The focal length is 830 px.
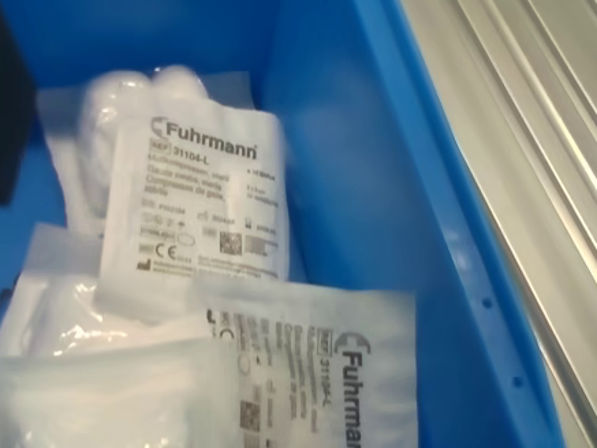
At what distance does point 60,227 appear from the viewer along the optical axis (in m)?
0.299

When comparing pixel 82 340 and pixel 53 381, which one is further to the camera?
pixel 82 340

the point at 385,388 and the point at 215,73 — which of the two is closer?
the point at 385,388

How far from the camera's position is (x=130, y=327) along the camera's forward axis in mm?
270

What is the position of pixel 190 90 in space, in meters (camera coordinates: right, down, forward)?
(-0.041, -0.051, 0.320)

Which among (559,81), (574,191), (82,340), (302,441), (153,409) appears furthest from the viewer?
(559,81)

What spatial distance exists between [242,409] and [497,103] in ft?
0.722

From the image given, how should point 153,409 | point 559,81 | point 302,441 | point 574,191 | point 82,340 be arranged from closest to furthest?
1. point 153,409
2. point 302,441
3. point 82,340
4. point 574,191
5. point 559,81

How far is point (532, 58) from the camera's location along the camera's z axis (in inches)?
16.51

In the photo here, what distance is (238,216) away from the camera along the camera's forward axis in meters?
0.297

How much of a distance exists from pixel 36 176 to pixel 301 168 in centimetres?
10.2

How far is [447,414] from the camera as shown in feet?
0.714

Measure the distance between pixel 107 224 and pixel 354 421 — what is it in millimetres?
103

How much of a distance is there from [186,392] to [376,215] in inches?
3.00

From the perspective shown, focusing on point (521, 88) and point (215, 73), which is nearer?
point (215, 73)

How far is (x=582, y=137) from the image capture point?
39.9 cm

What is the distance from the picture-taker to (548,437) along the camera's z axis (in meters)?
0.186

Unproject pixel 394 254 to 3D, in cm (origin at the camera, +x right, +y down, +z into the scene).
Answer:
(2.8, 0.9, 24.0)

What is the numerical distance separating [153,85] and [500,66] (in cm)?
18.4

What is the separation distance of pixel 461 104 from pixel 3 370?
9.88 inches

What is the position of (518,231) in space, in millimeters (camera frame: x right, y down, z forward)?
(97, 3, 364)

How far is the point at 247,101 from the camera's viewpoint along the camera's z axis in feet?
1.180

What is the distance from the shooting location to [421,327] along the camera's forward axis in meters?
0.226
